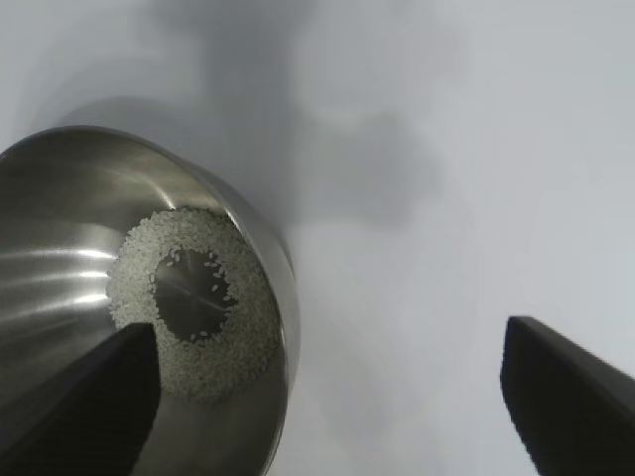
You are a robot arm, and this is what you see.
Depth reading at the point at column 609, row 340?
A: 12.0 centimeters
B: 26.4 centimeters
C: 58.0 centimeters
Answer: B
How far is the point at column 44, row 309 from where the picture was taken?
A: 31.6 centimeters
B: 15.9 centimeters
Answer: A
how far away is the point at column 62, row 160 from the camera in this shot
A: 13.2 centimeters
B: 27.1 centimeters
C: 55.6 centimeters
D: 6.4 centimeters
Answer: B
Distance of the point at column 361, row 220 from the lens?
A: 29.8 centimeters
B: 17.1 centimeters
Answer: A
please estimate depth for the point at column 398, row 318
A: 14.3 centimeters
B: 29.4 centimeters
Answer: B
